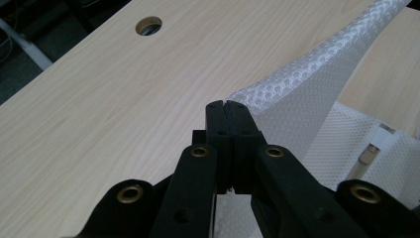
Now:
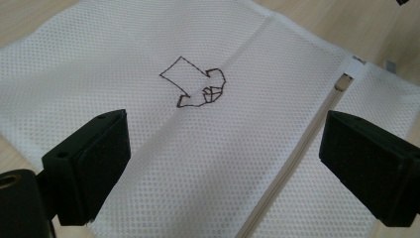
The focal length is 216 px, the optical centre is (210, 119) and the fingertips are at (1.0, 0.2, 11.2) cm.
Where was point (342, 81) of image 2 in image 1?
[367, 154]
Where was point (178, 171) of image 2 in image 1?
out of view
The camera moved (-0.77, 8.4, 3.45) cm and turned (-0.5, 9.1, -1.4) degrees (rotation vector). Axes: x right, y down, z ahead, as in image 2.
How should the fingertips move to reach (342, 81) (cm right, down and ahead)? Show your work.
In image 1: (367, 154)
Lens distortion: small
Without the rotation = (367, 154) rotated by (0.5, -9.1, 1.4) degrees = (319, 152)
Disparity in y = 152 − 81 = 71 px
Pixels from centre = 152 − 119 = 33 px
Depth = (focal length × move down − pixels from centre × move ahead) ÷ disparity = (216 × 8.4 − 33 × 3.45) ÷ 71 = (1814.4 − 113.85) ÷ 71 = 1700.55 ÷ 71 = 24.0 cm
Right of the camera ≈ 14.9 cm
Down from the camera ≈ -4.2 cm
Offset = (right, down, depth) − fingertips = (14.9, -4.2, 24.0) − (1.0, 0.2, 11.2) = (13.9, -4.4, 12.8) cm
Between the fingers? no
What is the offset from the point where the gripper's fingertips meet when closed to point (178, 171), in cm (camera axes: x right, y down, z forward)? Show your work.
In image 1: out of view, so can't triangulate
Depth ≈ 18.7 cm
Right of the camera = (x − centre x) × depth ÷ focal length = (178 − 210) × 18.7 ÷ 216 = -2.8 cm
Down from the camera = (y − centre y) × depth ÷ focal length = (171 − 119) × 18.7 ÷ 216 = 4.5 cm
Offset = (right, down, depth) − fingertips = (-2.8, 4.5, 18.7) − (1.0, 0.2, 11.2) = (-3.8, 4.3, 7.5) cm
Between the fingers? no
